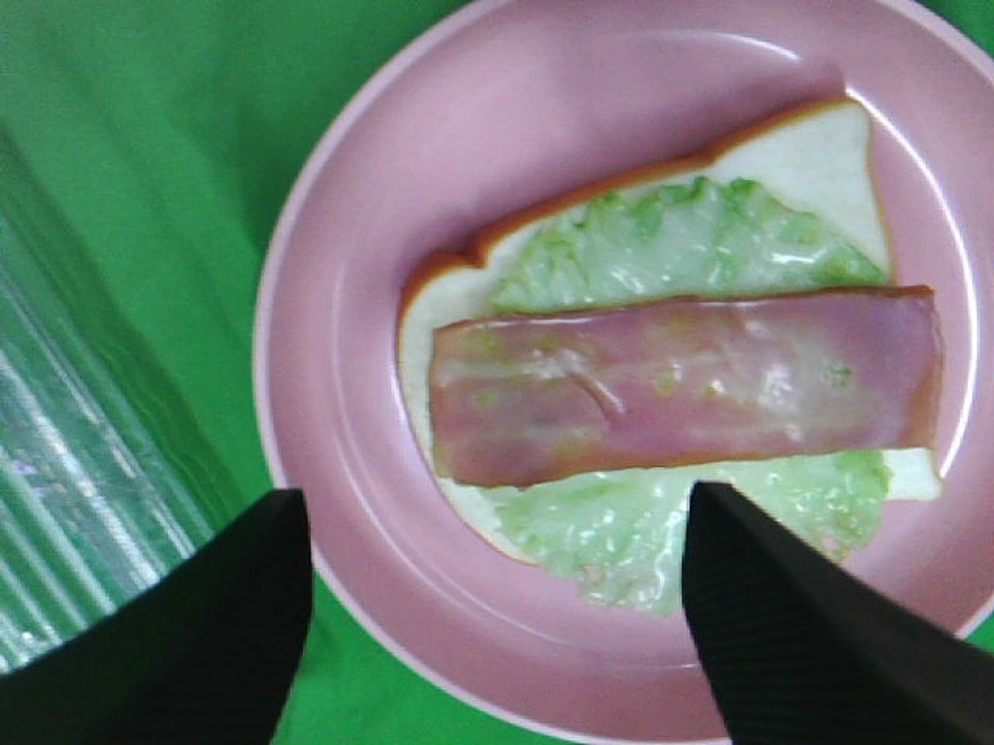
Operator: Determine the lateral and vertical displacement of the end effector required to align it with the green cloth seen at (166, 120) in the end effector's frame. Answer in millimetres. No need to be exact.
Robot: 86 millimetres to the left, then 54 millimetres up
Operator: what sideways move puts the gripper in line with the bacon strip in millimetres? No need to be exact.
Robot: 48 millimetres to the right
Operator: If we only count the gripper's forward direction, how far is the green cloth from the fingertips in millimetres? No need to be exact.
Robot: approximately 115 millimetres
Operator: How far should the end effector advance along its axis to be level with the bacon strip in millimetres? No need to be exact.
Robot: approximately 72 millimetres
